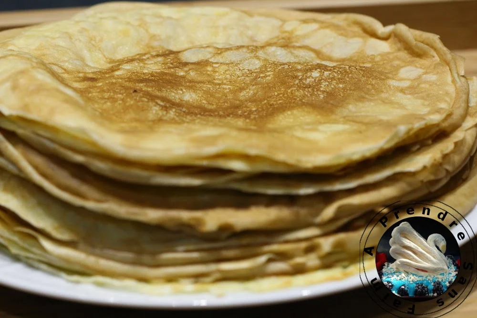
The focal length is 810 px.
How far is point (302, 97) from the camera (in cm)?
46.7
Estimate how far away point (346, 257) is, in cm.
41.4
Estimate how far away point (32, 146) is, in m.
0.409
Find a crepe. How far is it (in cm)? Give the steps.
Position in the image: (255, 179)
Edge pixels: (18, 133), (439, 159)
Size in the image = √((439 − 18)² + (159 − 133)²) = 422 px
Actual size ≈ 20.5 cm
Distance from the camera = focal length × actual size / size in the image = 810 × 20.5 / 422 = 39.3 cm
